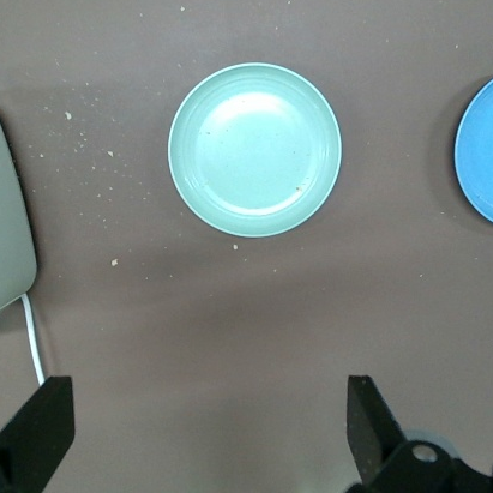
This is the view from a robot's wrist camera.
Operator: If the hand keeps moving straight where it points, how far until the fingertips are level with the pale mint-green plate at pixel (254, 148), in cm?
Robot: 39.4
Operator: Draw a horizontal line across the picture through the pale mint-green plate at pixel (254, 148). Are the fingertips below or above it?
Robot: below
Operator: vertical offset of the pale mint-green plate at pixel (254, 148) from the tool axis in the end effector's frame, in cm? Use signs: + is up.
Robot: 10.1
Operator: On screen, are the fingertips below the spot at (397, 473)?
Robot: no
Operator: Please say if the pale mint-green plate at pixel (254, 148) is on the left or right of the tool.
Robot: right
